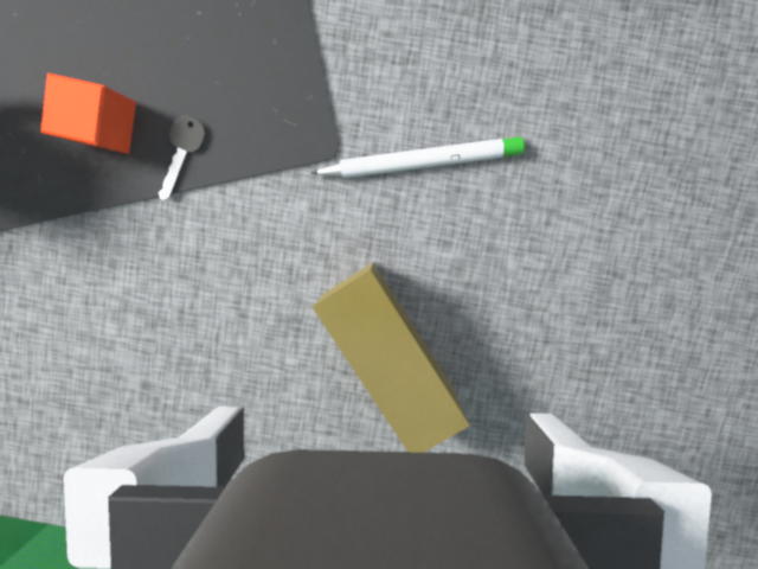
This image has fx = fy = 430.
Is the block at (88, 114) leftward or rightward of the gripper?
left

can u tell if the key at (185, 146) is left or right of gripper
left

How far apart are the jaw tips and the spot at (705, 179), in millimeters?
268 millimeters

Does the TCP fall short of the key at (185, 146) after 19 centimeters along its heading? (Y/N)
N

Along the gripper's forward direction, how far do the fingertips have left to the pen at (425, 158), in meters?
0.127 meters

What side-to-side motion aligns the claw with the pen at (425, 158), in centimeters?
right 2.4 centimeters

